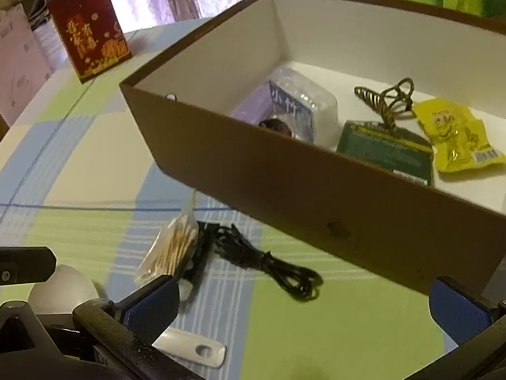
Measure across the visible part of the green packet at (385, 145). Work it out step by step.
Physical size ≈ 8.9 cm
Edges: (343, 130), (431, 163)
Size in the image = √((431 − 343)² + (163 − 130)²) = 94 px
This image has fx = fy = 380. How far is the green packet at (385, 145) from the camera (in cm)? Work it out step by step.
Depth = focal length × physical size / size in the image = 380 × 8.9 / 94 = 36.0 cm
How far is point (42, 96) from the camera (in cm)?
57.1
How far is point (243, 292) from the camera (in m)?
0.296
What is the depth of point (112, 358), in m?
0.066
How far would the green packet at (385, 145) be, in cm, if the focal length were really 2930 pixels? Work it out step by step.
Depth = focal length × physical size / size in the image = 2930 × 8.9 / 94 = 277.4 cm
